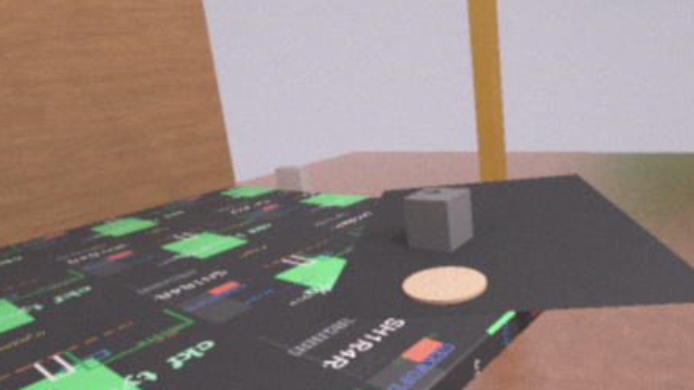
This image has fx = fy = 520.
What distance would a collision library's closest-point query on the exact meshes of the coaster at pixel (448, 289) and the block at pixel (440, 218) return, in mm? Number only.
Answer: 63
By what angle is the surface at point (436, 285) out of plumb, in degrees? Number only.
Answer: 90
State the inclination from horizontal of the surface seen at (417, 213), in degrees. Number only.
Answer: 90
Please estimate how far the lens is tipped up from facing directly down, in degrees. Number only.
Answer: 78
